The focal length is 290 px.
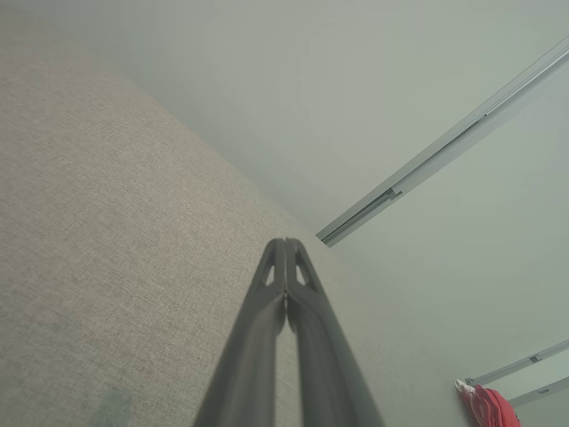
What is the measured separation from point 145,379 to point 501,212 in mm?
913

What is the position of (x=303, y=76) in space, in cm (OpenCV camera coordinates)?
(3.9, -28.6, 61.8)

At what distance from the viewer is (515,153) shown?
0.694 meters

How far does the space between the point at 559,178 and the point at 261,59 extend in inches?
31.29

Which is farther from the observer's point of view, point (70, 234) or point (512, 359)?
point (512, 359)

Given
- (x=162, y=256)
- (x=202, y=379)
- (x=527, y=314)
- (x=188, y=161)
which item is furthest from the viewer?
(x=527, y=314)

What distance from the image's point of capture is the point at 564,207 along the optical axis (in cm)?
75.1

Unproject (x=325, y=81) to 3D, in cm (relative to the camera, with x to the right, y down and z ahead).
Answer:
(8.7, -27.9, 62.3)

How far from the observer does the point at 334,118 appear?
663 mm

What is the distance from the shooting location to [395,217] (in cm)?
80.1

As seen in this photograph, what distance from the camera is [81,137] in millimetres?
244

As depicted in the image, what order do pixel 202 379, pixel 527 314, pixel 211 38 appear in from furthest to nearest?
pixel 527 314
pixel 211 38
pixel 202 379

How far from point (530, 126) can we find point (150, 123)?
80.8 centimetres

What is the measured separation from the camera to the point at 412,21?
566 millimetres

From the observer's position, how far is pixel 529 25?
0.559m

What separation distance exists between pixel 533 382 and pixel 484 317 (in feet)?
1.452

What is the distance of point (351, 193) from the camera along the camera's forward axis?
0.760m

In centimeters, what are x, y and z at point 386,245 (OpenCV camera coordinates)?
(29.9, 9.4, 84.5)

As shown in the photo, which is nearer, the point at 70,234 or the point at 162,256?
the point at 70,234

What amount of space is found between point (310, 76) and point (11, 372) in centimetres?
63.7

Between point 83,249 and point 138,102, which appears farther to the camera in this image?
point 138,102

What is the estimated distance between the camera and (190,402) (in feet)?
0.548

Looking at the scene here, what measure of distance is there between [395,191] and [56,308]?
0.749 meters
